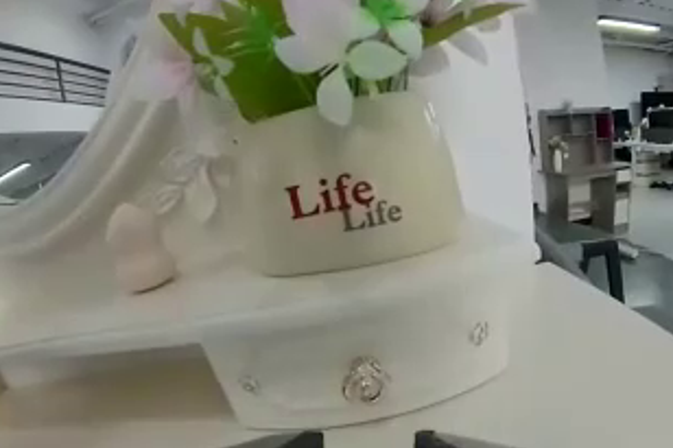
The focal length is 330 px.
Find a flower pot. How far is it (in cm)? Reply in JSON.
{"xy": [363, 193], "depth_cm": 14.1}
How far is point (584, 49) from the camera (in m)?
2.717
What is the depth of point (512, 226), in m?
0.316
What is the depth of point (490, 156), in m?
0.290
